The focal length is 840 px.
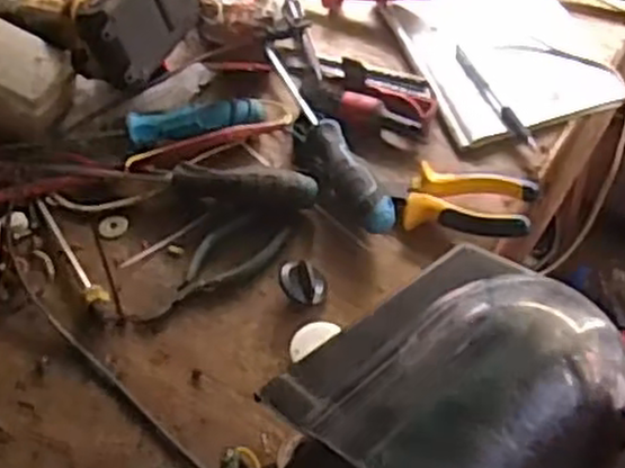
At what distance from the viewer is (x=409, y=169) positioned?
2.206ft

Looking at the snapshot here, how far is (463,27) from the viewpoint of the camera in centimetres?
74.8

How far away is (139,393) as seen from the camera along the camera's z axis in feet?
1.930

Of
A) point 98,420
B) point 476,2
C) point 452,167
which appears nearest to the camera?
point 98,420

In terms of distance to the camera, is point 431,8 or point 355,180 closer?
point 355,180

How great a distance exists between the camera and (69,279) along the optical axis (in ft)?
2.107

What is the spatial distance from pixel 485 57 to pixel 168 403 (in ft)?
1.279

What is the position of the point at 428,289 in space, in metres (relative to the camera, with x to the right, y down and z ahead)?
(0.054, 0.025, 0.386)

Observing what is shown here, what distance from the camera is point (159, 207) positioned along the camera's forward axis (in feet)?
2.221

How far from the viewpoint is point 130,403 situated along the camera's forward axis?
1.918 ft

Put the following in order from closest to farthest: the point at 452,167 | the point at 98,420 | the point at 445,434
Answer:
the point at 445,434 < the point at 98,420 < the point at 452,167

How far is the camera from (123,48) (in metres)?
0.679

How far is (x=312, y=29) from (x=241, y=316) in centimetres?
31.2

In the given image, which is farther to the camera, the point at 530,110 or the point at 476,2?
the point at 476,2

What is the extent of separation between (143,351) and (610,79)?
1.442ft

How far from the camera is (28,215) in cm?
67.8

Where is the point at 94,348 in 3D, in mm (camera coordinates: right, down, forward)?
(-153, 80, 609)

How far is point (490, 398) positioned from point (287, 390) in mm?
83

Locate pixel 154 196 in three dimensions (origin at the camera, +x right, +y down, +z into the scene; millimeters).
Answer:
(-123, -30, 674)

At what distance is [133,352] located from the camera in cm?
60.5

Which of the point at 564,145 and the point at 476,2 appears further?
the point at 476,2

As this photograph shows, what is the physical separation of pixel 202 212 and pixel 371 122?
15.3cm

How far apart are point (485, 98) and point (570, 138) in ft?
0.260
